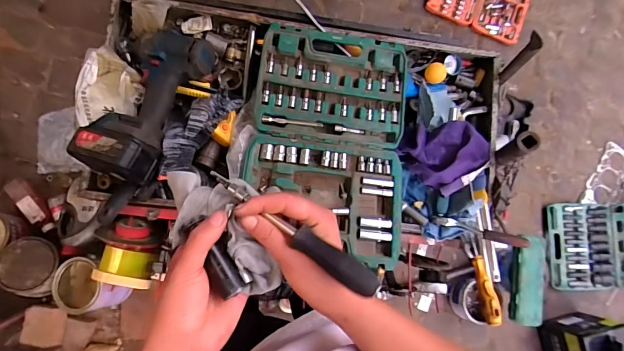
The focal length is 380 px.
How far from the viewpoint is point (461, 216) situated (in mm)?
640

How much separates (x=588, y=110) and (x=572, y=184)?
0.899ft

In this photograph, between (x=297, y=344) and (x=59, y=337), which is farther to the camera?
(x=59, y=337)

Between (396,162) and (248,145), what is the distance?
0.237 m

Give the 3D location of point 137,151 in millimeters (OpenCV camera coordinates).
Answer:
(-244, -33, 540)

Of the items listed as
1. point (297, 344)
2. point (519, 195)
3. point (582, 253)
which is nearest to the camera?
point (297, 344)

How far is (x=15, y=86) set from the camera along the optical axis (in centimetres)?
127.0

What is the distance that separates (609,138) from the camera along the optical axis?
1.413 m

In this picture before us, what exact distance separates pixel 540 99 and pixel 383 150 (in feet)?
3.656

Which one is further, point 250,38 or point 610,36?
point 610,36

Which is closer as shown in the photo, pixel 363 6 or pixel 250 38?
pixel 250 38

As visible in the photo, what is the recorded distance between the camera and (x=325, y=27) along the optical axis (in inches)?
26.44

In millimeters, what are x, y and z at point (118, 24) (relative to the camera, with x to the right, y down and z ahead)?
(-324, -254, 644)

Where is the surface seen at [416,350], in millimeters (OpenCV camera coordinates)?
(94, 158, 347)

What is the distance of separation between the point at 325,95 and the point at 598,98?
1.239 metres

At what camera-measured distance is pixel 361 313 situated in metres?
0.340

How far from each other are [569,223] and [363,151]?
3.755 feet

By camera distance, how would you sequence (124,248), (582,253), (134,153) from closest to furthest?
(134,153) < (124,248) < (582,253)

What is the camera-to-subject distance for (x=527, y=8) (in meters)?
1.394

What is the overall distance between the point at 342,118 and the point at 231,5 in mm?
269

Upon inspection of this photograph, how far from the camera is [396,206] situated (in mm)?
605

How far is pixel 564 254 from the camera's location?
1.365 m

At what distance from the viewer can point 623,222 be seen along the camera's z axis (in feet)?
4.390
